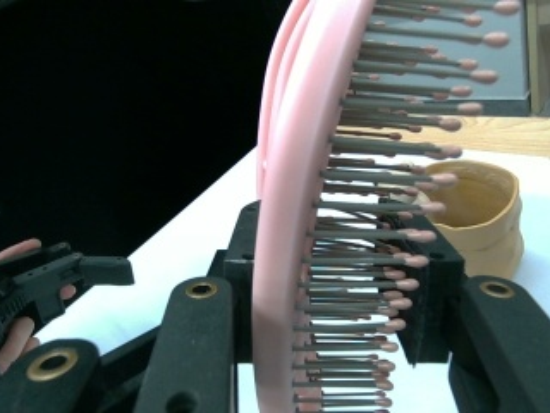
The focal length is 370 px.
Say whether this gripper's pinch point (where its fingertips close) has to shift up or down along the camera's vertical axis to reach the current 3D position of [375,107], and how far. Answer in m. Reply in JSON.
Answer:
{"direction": "up", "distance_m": 0.026}

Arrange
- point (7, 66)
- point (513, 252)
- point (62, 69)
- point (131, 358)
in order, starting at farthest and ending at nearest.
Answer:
1. point (62, 69)
2. point (7, 66)
3. point (513, 252)
4. point (131, 358)

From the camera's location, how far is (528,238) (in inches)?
10.88

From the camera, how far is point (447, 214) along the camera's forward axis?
0.285 metres

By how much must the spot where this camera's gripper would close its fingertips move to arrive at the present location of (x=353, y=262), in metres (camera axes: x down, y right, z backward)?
(0.006, 0.002, 0.030)

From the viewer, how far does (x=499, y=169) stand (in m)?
0.236

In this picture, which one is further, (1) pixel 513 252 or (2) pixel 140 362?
(1) pixel 513 252

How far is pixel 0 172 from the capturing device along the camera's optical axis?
38.17 inches

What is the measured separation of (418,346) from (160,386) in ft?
0.183

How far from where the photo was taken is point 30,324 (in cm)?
28.9

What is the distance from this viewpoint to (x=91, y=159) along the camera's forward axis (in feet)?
3.720

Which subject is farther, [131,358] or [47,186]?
[47,186]

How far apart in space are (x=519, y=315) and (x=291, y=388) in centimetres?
4.5

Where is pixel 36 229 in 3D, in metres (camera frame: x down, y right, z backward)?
(0.063, -0.649, -1.053)

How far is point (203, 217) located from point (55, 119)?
76.3 cm

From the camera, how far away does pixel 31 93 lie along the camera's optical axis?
3.236ft

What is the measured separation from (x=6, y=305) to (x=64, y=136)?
3.026 ft

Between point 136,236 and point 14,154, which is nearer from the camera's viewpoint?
point 14,154

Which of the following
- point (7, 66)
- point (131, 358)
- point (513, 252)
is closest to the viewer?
point (131, 358)

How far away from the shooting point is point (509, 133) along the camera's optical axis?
0.402 metres

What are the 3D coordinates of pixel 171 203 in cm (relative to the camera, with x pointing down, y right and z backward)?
(-1.0, -38.4, -141.5)

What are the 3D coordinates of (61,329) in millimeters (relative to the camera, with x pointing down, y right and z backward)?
(144, -250, -450)

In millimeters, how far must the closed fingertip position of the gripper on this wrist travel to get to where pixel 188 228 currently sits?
417

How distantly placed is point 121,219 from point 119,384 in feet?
4.177

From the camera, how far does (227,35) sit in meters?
1.406

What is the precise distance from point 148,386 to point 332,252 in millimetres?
47

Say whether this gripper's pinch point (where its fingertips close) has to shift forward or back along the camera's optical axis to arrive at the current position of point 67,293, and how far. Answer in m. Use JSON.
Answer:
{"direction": "forward", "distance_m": 0.195}
